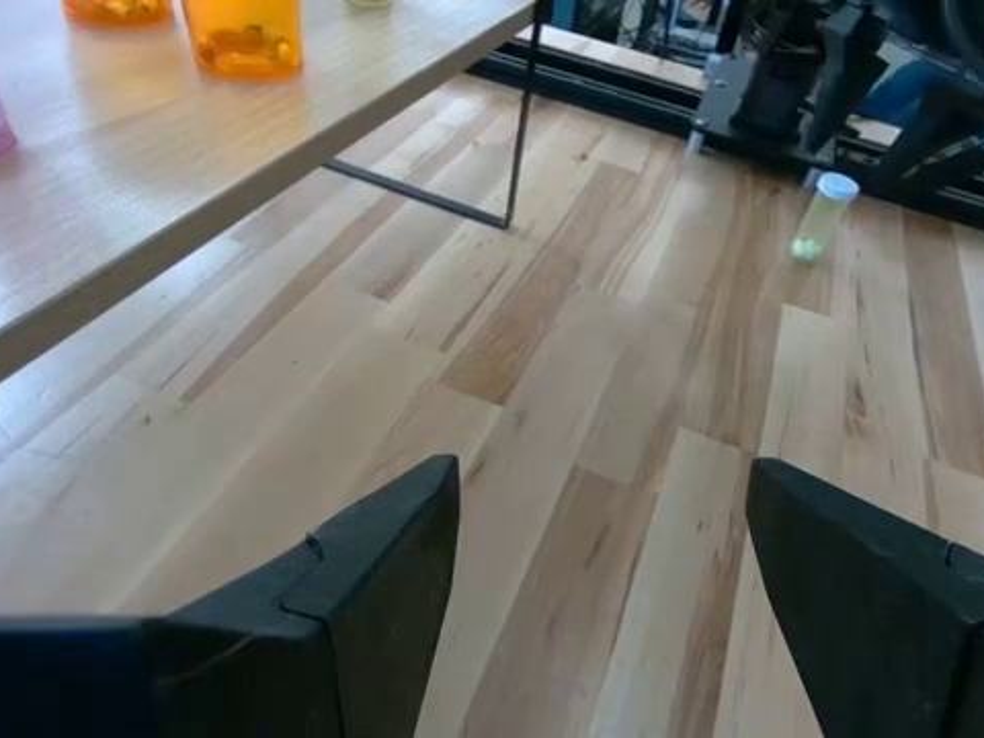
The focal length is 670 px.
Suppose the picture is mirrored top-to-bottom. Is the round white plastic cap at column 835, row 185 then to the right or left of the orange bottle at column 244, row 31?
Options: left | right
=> right
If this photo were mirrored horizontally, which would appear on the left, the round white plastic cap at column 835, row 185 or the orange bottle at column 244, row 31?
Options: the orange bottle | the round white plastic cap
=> the round white plastic cap
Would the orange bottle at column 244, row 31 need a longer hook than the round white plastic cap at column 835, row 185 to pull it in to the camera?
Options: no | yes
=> no
